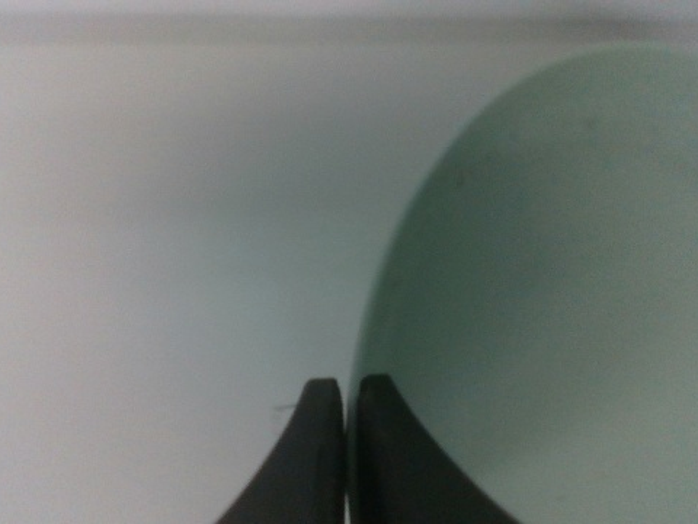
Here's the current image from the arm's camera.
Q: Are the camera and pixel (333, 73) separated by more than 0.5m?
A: Nope.
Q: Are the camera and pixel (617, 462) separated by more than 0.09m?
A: Yep.
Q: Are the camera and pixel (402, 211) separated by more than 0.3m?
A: Nope.
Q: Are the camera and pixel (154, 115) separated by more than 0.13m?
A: Yep.
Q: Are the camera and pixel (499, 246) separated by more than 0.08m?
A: Yep.
